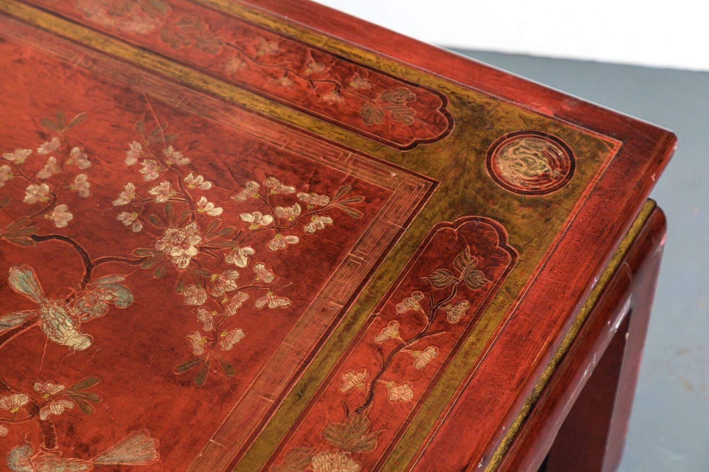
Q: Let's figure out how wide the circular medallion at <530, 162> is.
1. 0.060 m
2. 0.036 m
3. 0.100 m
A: 1. 0.060 m
